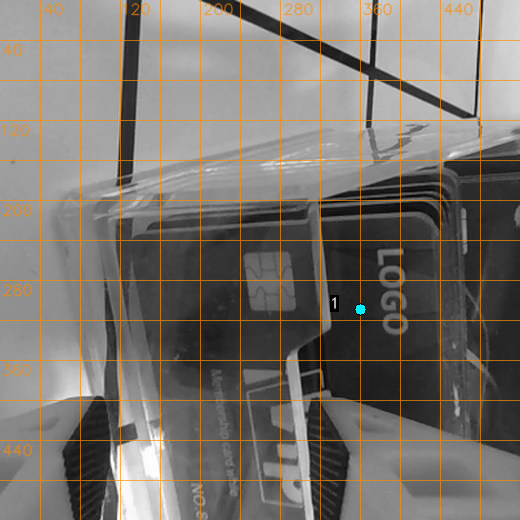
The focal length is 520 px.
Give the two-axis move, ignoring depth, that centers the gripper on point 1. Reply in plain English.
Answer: Needs 25 millimetres right and 22 millimetres up to point at point 1.
